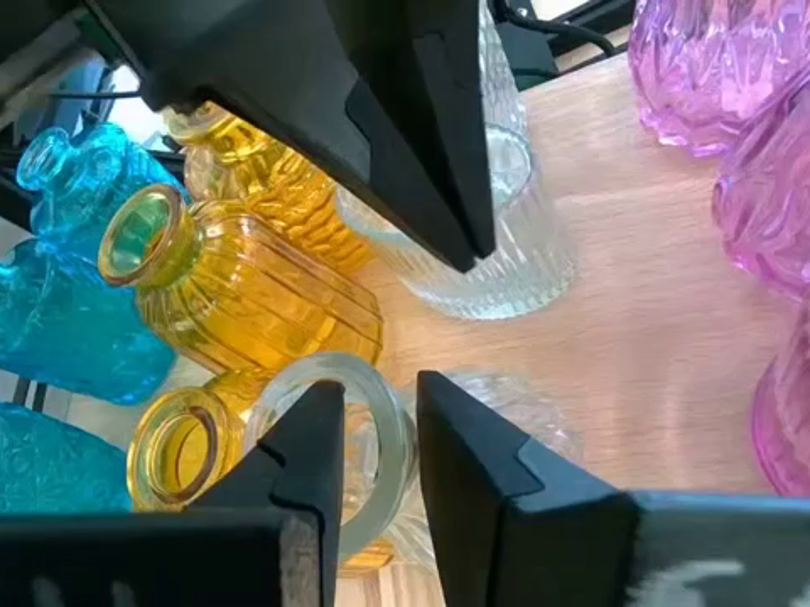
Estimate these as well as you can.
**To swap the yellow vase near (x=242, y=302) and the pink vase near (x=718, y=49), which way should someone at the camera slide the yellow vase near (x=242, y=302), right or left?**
right

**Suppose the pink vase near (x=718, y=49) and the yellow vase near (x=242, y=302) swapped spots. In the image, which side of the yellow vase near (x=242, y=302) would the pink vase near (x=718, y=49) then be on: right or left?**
left

